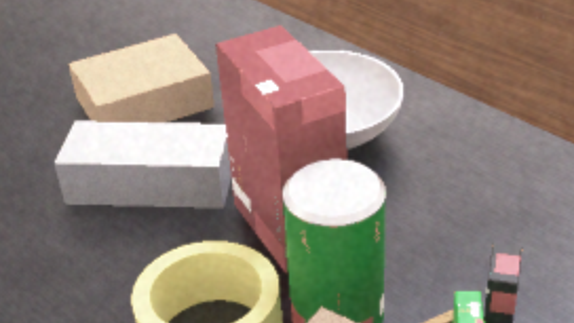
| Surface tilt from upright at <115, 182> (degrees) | 0 |
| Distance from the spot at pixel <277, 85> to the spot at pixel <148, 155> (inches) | 6.8 |
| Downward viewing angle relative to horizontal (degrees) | 37 |
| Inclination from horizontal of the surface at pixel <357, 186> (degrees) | 0 |
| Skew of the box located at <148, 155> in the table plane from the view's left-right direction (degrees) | 6 |
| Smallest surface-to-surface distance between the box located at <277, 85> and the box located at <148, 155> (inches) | 0.3 |
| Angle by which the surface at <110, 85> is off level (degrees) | 0 |
